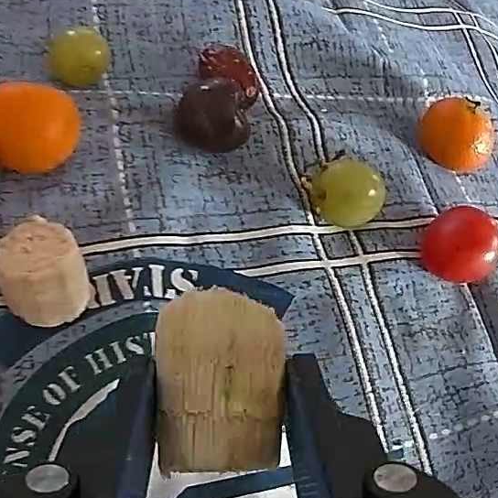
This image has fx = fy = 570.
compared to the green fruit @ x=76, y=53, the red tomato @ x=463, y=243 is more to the right in this shot.
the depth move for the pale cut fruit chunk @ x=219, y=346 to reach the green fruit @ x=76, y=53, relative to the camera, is farther
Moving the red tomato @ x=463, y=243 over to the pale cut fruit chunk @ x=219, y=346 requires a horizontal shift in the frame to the left.
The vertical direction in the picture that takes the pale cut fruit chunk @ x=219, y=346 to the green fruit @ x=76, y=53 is up.
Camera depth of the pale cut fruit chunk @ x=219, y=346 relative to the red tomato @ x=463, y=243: closer.
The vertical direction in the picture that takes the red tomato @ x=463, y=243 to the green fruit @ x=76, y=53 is up.
